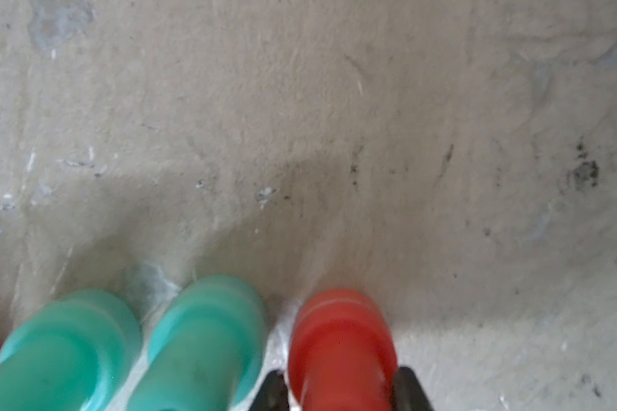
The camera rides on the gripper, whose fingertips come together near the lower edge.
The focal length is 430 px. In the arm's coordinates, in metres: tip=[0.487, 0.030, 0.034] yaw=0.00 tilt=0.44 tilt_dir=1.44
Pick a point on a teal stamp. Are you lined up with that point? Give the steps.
Teal stamp: at (192, 378)
Spot straight below the gripper: (339, 393)
Error right in the image: about -0.029 m
Error up in the image: about 0.012 m
Image right, in the arm's axes = (cos(yaw), sin(yaw)) = (cos(0.00), sin(0.00)) = (1.000, 0.000)
Image up, in the arm's axes = (-sin(yaw), cos(yaw)) = (0.000, 1.000)
Move = error right * image right + error up * image up = -0.029 * (1.000, 0.000) + 0.012 * (0.000, 1.000) = (-0.029, 0.012) m
Goal = tip + move = (0.487, 0.030) + (-0.029, 0.012) = (0.458, 0.042) m
Distance to move = sqrt((-0.029)^2 + 0.012^2) = 0.031 m
Lined up (within 0.02 m)? 0.031 >= 0.02, so no
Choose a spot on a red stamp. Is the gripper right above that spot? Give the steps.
Red stamp: at (343, 383)
Spot straight below the gripper: (339, 393)
Error right in the image: about 0.000 m
Error up in the image: about 0.008 m
Image right, in the arm's axes = (cos(yaw), sin(yaw)) = (cos(0.00), sin(0.00)) = (1.000, 0.000)
Image up, in the arm's axes = (-sin(yaw), cos(yaw)) = (0.000, 1.000)
Move = error right * image right + error up * image up = 0.000 * (1.000, 0.000) + 0.008 * (0.000, 1.000) = (0.000, 0.008) m
Goal = tip + move = (0.487, 0.030) + (0.000, 0.008) = (0.487, 0.038) m
Distance to move = sqrt(0.000^2 + 0.008^2) = 0.008 m
Lined up (within 0.02 m)? 0.008 < 0.02, so yes
